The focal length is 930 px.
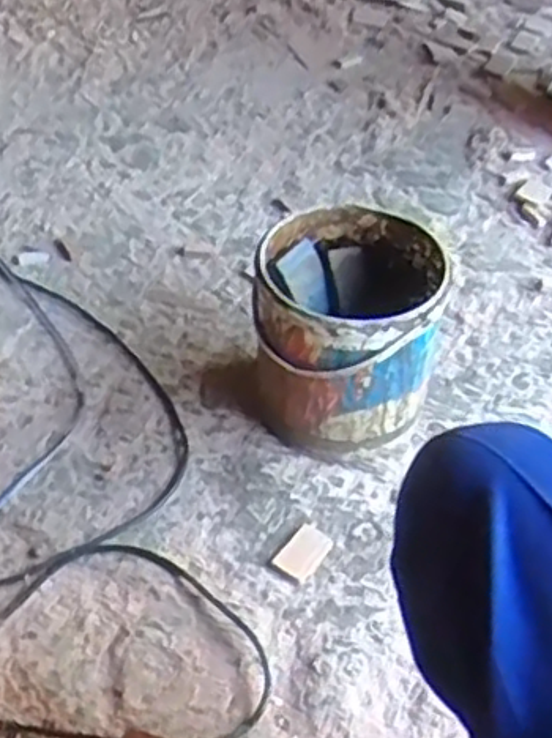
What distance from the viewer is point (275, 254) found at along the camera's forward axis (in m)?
0.94

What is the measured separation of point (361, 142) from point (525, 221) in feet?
0.86

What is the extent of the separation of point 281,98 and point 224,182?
0.691ft

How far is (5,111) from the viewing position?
4.399 ft

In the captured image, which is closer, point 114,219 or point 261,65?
point 114,219

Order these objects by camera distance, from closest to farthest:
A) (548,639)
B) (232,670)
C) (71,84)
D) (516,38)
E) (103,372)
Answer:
(548,639)
(232,670)
(103,372)
(71,84)
(516,38)

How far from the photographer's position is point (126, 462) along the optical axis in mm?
937

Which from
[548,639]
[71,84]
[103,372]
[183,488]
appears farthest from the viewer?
[71,84]

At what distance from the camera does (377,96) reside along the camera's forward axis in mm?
1386

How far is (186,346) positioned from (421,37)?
73.8 cm

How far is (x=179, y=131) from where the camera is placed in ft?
4.35

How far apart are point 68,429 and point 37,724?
32.2 centimetres

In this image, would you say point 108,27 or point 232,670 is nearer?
point 232,670

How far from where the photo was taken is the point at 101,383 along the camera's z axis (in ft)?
3.30

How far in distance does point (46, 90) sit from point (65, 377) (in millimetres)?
563

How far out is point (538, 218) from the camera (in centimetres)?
123.5

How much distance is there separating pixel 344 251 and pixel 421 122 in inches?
19.96

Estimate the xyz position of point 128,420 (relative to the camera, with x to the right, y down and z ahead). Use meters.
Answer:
(-0.156, 0.054, 0.977)

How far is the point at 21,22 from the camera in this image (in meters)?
1.46

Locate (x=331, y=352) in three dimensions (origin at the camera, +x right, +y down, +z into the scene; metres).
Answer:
(0.050, -0.014, 0.824)

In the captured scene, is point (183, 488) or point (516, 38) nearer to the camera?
point (183, 488)

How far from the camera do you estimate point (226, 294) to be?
1.11 metres

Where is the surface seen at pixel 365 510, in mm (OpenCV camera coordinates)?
(87, 138, 899)
